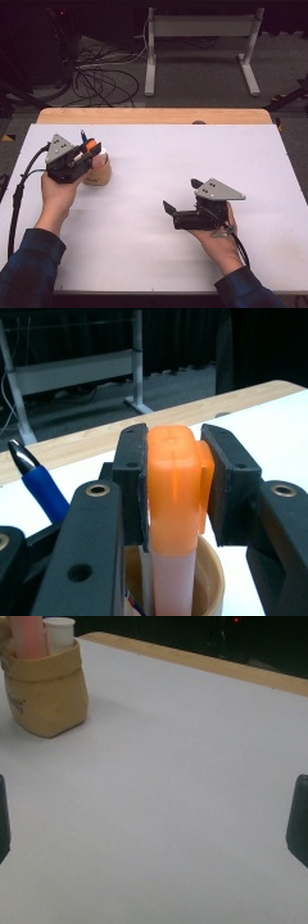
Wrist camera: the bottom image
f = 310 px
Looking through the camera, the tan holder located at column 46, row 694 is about 26.4 cm away.
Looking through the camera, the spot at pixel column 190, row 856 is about 19.6 cm away.
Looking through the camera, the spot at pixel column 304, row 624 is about 168.5 cm away.
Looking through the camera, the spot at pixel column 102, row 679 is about 40.0 cm away.
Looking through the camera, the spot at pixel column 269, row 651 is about 192.4 cm away.
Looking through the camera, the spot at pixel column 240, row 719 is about 32.7 cm away.
